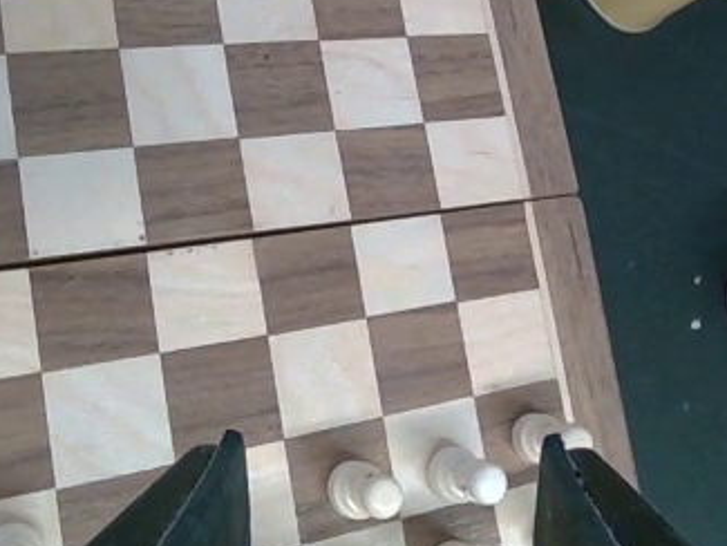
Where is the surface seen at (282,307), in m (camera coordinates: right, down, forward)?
(-0.023, 0.010, 0.258)

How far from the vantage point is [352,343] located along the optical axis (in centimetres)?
26.4

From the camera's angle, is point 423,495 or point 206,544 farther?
point 423,495

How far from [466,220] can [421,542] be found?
0.10 metres

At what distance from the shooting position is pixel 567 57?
334 millimetres

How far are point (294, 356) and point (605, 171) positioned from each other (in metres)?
0.15

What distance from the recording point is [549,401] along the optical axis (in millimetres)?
284

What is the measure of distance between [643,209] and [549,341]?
84 millimetres

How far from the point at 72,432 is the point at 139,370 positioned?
0.02 meters

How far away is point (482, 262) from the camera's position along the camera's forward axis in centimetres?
28.1

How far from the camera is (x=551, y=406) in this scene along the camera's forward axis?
0.28m

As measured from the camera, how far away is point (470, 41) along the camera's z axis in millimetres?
290

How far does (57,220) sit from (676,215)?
23.1cm

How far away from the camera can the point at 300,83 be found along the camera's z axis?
0.878 feet

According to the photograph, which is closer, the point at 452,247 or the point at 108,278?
the point at 108,278

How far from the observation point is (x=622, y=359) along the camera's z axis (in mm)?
325

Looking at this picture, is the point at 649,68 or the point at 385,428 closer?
the point at 385,428

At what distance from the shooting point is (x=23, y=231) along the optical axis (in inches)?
9.28

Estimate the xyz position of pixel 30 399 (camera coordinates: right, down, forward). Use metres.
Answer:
(-0.086, 0.032, 0.232)

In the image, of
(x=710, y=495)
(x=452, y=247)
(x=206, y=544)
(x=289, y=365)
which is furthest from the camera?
(x=710, y=495)

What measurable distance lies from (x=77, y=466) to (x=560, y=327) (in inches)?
5.99

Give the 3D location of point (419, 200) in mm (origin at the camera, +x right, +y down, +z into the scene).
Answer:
(18, -23, 276)

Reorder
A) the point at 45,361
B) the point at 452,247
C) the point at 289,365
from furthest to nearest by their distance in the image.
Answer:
the point at 452,247 → the point at 289,365 → the point at 45,361
